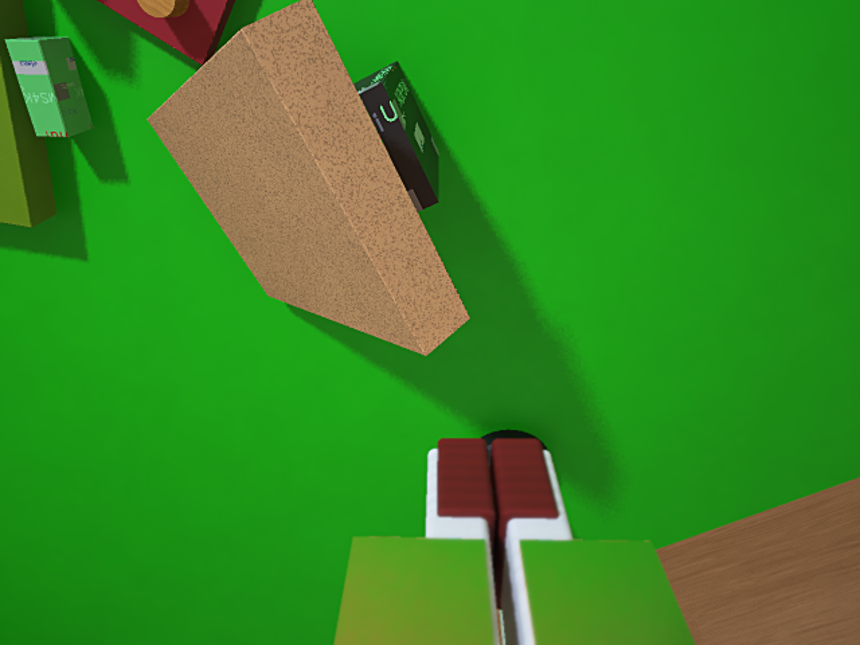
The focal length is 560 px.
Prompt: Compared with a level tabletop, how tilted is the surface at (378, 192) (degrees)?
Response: 39

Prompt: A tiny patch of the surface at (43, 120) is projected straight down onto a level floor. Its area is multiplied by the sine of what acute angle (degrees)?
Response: 90

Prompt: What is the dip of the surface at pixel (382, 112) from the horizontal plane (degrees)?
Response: 0

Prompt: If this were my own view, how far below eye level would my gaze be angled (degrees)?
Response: 60

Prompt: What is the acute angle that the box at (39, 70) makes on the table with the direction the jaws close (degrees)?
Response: 90

